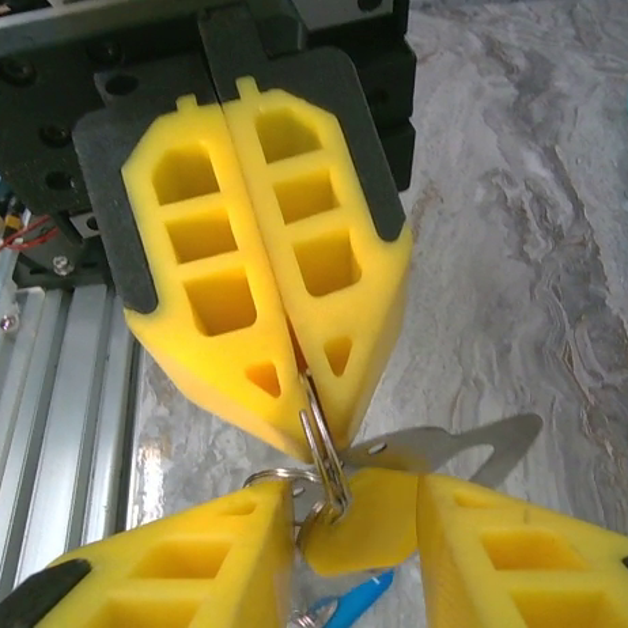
For an observer way out past the blue key located at 356,598 and the yellow key located at 363,526, facing the camera, which would be the background object, the blue key located at 356,598 or the yellow key located at 363,526? the yellow key
If someone denied that the blue key located at 356,598 is nearer the camera than the yellow key located at 363,526, would they be right or wrong? right
